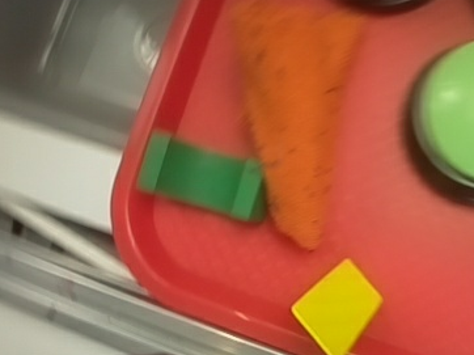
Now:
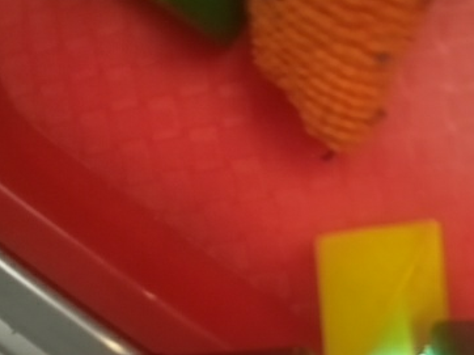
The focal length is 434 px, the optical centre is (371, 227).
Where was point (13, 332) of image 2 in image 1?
[206, 352]
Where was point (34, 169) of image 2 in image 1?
[199, 287]
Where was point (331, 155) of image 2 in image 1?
[312, 251]
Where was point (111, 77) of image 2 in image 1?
[220, 244]
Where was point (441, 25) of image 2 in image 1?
[339, 191]
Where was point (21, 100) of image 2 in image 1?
[183, 262]
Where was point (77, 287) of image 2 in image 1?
[230, 326]
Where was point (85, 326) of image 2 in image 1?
[236, 340]
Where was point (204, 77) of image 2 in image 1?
[256, 235]
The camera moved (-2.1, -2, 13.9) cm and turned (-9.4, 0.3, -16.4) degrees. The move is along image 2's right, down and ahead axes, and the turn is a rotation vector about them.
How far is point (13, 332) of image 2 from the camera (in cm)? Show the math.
Same point in image 1: (206, 352)
Lens distortion: too large to triangulate
Depth by eye ~ 8.2 cm
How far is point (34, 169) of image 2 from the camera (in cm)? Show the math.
Same point in image 1: (199, 287)
Lens distortion: too large to triangulate
Depth by eye ~ 8.5 cm
